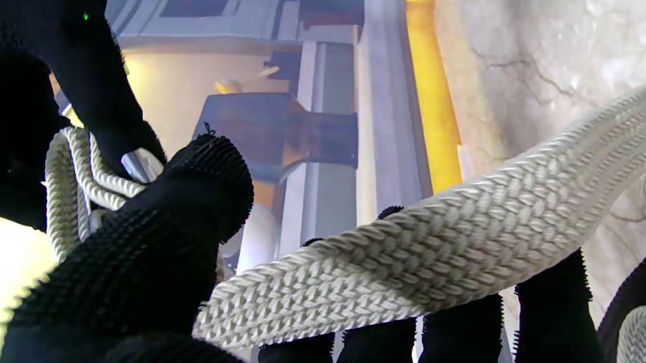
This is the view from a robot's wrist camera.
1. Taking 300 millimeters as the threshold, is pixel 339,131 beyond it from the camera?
Yes.
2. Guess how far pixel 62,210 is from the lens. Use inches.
6.7 inches.
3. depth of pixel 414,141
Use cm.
61.6 centimeters.
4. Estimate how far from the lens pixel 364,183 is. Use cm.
56.2 centimeters.
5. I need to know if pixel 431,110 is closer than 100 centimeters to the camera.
Yes.
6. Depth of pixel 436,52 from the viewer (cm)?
76.8 centimeters.
